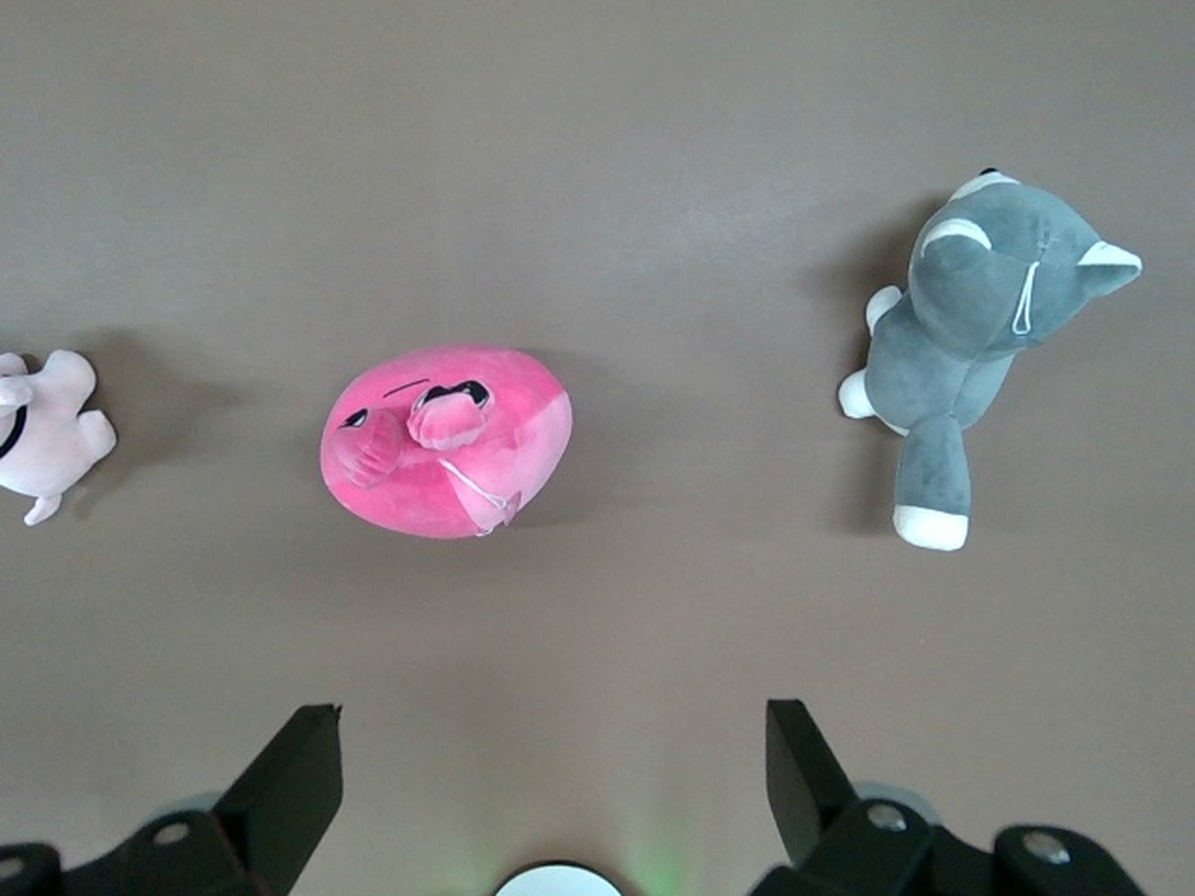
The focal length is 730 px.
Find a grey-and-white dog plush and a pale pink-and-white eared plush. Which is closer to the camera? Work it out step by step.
Grey-and-white dog plush: at (970, 338), depth ≈ 49.2 cm
Pale pink-and-white eared plush: at (43, 432), depth ≈ 56.6 cm
Comparison: 49.2 < 56.6
Answer: grey-and-white dog plush
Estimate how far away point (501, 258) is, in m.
0.60
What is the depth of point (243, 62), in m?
0.57
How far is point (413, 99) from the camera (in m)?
0.58
